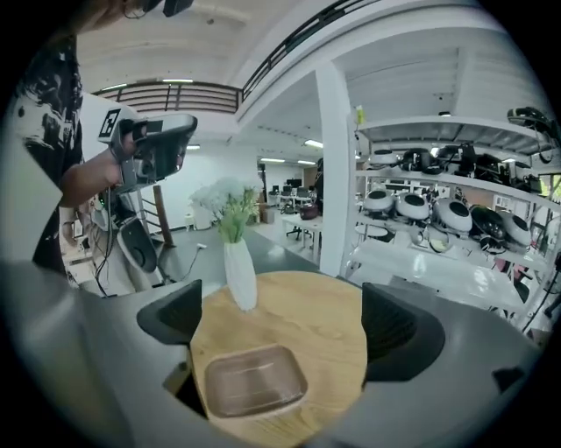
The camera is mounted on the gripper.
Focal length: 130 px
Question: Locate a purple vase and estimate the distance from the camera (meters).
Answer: not in this picture

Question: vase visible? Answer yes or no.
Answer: yes

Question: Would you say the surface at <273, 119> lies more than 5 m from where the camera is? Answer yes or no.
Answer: no

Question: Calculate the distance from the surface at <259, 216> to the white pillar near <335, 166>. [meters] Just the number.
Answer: 3.71

